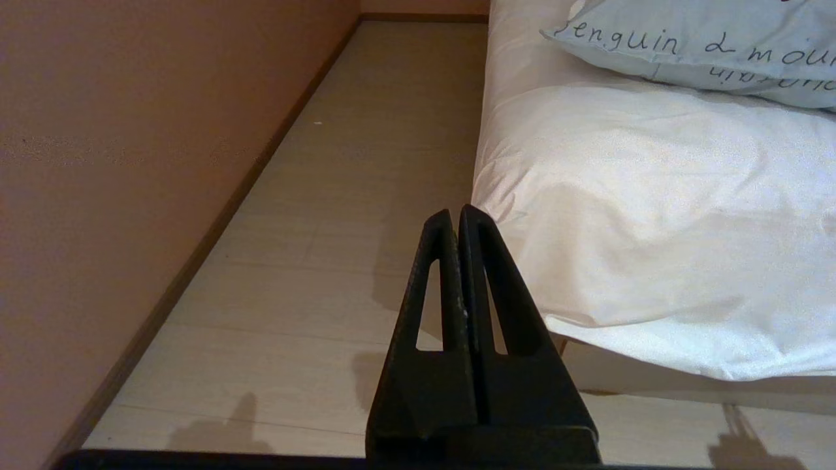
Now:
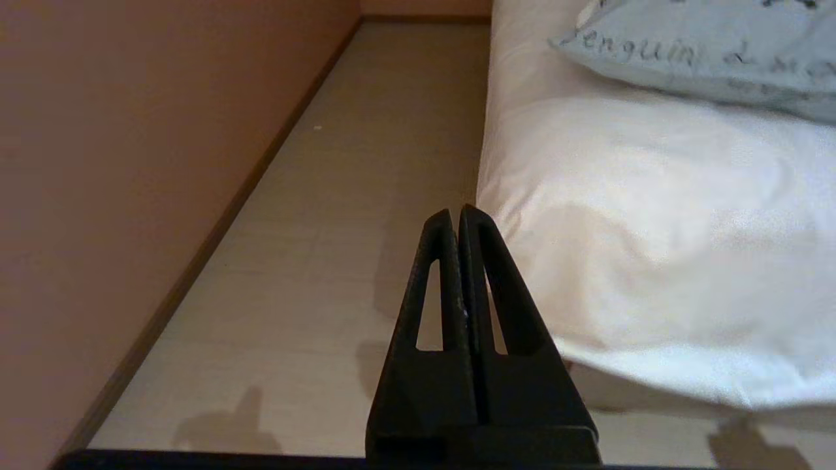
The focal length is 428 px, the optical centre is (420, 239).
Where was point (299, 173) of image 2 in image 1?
[299, 168]
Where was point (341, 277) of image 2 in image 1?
[341, 268]
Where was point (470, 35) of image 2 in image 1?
[470, 33]
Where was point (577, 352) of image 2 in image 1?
[568, 329]
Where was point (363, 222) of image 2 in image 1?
[362, 215]
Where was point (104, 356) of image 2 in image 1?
[110, 342]
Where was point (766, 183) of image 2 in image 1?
[744, 164]
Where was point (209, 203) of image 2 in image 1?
[211, 196]
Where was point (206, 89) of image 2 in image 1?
[209, 83]
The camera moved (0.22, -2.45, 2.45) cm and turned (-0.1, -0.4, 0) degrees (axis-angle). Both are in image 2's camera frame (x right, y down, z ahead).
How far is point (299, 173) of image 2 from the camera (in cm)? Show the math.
Same point in image 1: (299, 168)
Lens distortion: small
With the camera's turn undone = (299, 168) rotated by (0.1, 0.4, 0) degrees = (302, 167)
Shift in y = 167 - 173 = -6 px, too small to triangulate
Depth by eye ≈ 134.8 cm
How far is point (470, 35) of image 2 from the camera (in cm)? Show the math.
Same point in image 1: (470, 33)
Lens distortion: small
With the camera's turn undone = (470, 33) rotated by (0.1, 0.4, 0) degrees = (473, 32)
Shift in x = 473 - 470 = 3 px, too small to triangulate
Depth by eye ≈ 206.2 cm
